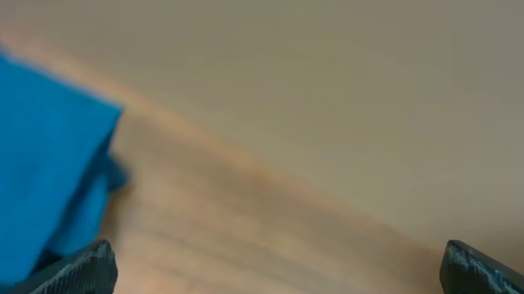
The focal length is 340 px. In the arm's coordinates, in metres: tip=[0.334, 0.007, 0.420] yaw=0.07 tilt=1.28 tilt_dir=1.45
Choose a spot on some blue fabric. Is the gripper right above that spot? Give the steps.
Blue fabric: pixel (21, 169)
Spot straight below the gripper: below the image
Gap right in the image ≈ -0.133 m
Gap up in the image ≈ 0.175 m
Image right, in the arm's axes = (cos(yaw), sin(yaw)) = (cos(0.07), sin(0.07)) = (0.998, 0.070)
Image up, in the arm's axes = (-sin(yaw), cos(yaw)) = (-0.070, 0.998)
Move = gap right × image right + gap up × image up = -0.133 × (0.998, 0.070) + 0.175 × (-0.070, 0.998) = (-0.145, 0.165) m
Goal = tip + move = (0.334, 0.007) + (-0.145, 0.165) = (0.189, 0.172) m
Length of the move = √((-0.145)² + 0.165²) = 0.220 m
Lined up (within 0.02 m)? 0.220 ≥ 0.02, so no
